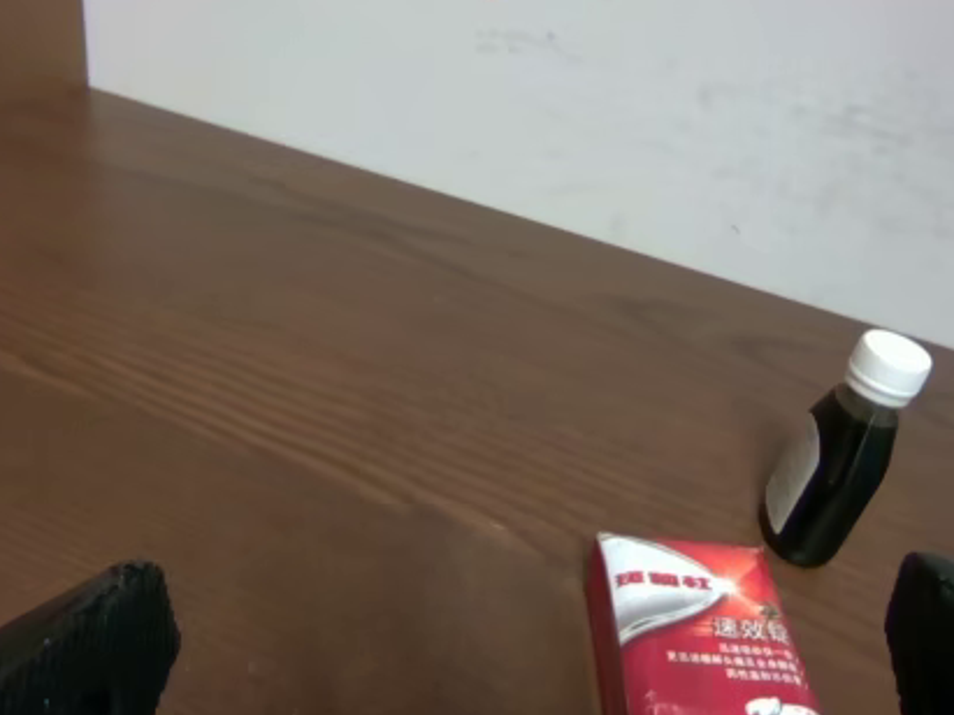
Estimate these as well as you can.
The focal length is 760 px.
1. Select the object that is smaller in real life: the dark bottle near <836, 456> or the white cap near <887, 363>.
white cap
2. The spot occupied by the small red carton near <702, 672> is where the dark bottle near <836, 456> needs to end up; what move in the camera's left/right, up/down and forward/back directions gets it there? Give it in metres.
left 0.079 / down 0.058 / back 0.080
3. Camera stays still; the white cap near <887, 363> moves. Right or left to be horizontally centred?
left
